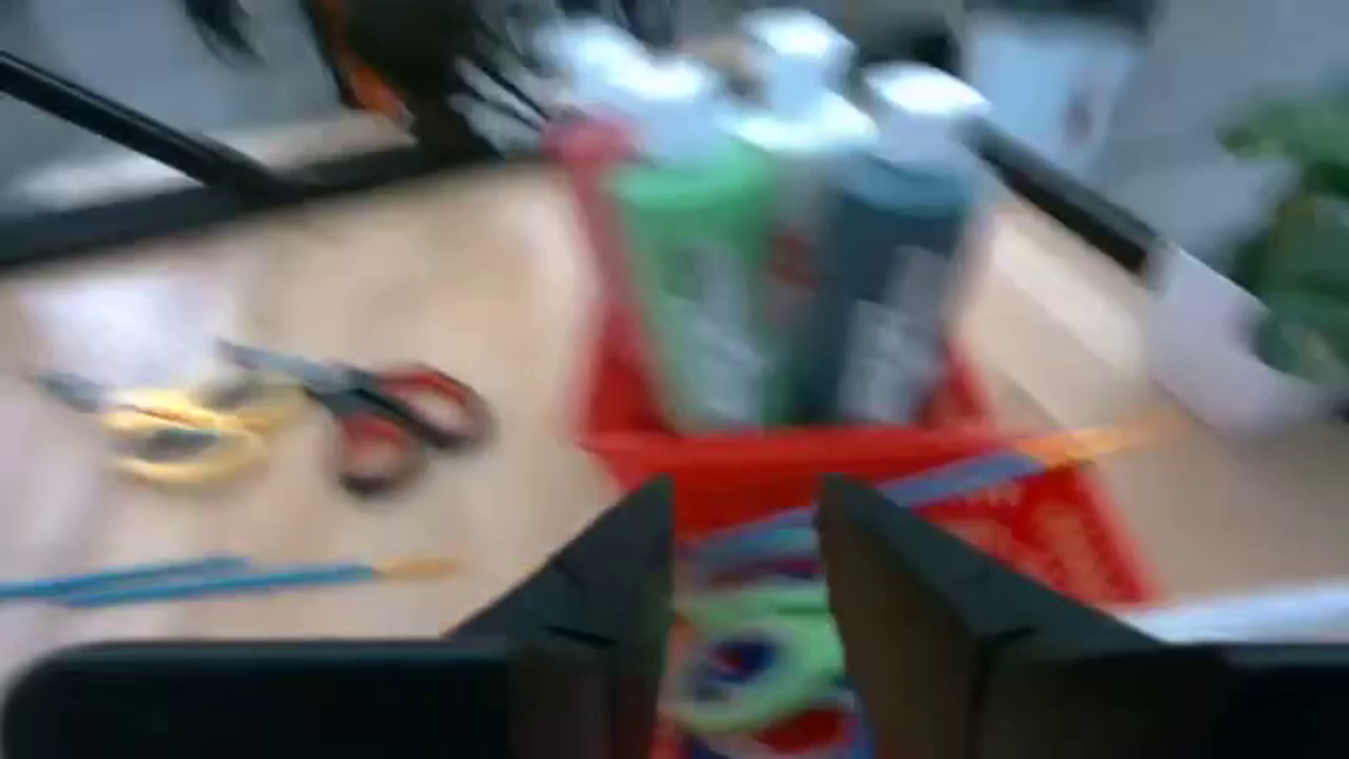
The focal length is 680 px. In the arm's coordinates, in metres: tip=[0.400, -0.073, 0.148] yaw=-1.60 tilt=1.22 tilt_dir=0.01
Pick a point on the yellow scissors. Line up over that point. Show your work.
Yellow scissors: at (190, 433)
Spot straight below the gripper: below the image
Error right in the image ≈ -0.264 m
Error up in the image ≈ 0.162 m
Image right, in the arm's axes = (cos(yaw), sin(yaw)) = (cos(-1.60), sin(-1.60)) = (-0.029, -1.000)
Image up, in the arm's axes = (-sin(yaw), cos(yaw)) = (1.000, -0.029)
Move = error right × image right + error up × image up = -0.264 × (-0.029, -1.000) + 0.162 × (1.000, -0.029) = (0.170, 0.259) m
Target = tip + move = (0.400, -0.073) + (0.170, 0.259) = (0.570, 0.186) m
Length of the move = √(0.170² + 0.259²) = 0.310 m
Lined up before the move (within 0.02 m)? 0.310 ≥ 0.02, so no
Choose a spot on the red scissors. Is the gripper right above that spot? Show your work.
Red scissors: at (405, 410)
Spot straight below the gripper: below the image
Error right in the image ≈ -0.155 m
Error up in the image ≈ 0.167 m
Image right, in the arm's axes = (cos(yaw), sin(yaw)) = (cos(-1.60), sin(-1.60)) = (-0.029, -1.000)
Image up, in the arm's axes = (-sin(yaw), cos(yaw)) = (1.000, -0.029)
Move = error right × image right + error up × image up = -0.155 × (-0.029, -1.000) + 0.167 × (1.000, -0.029) = (0.171, 0.150) m
Target = tip + move = (0.400, -0.073) + (0.171, 0.150) = (0.571, 0.077) m
Length of the move = √(0.171² + 0.150²) = 0.227 m
Lined up (within 0.02 m)? 0.227 ≥ 0.02, so no
